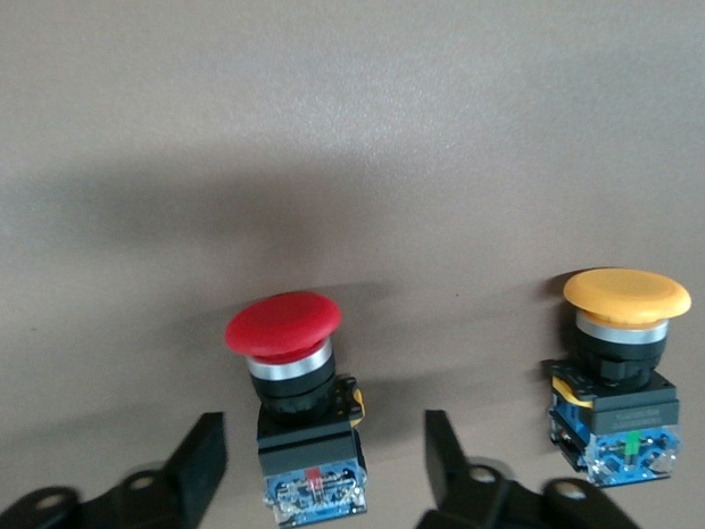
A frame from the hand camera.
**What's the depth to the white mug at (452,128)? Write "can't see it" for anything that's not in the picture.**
can't see it

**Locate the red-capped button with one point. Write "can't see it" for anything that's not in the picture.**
(290,391)

